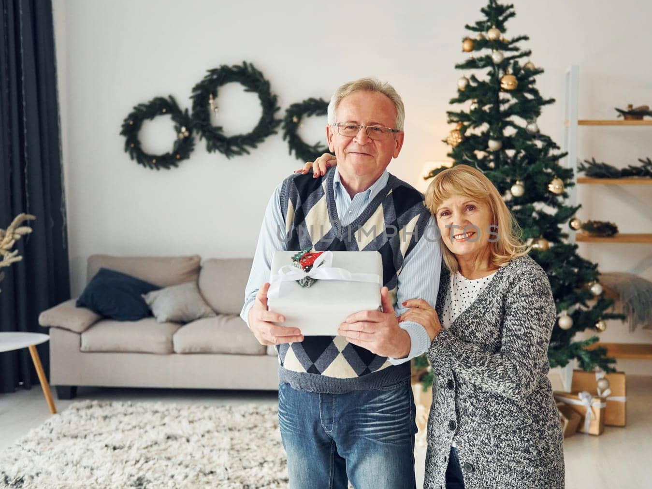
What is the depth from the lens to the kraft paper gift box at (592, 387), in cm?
370.5
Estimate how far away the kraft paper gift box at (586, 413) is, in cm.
358.2
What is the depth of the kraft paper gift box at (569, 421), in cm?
354.5
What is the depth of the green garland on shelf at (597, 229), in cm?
419.1
